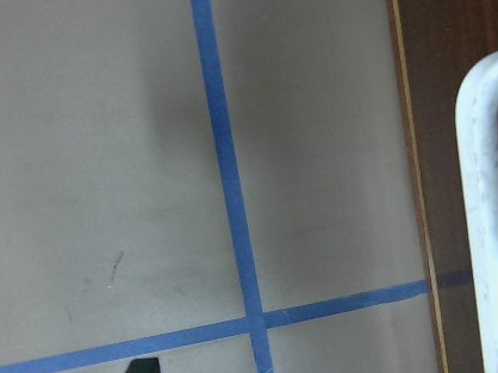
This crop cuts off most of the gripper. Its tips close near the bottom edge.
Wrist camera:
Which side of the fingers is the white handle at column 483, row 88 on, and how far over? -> Right 0.043 metres
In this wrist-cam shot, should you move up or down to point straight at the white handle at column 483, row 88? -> Up
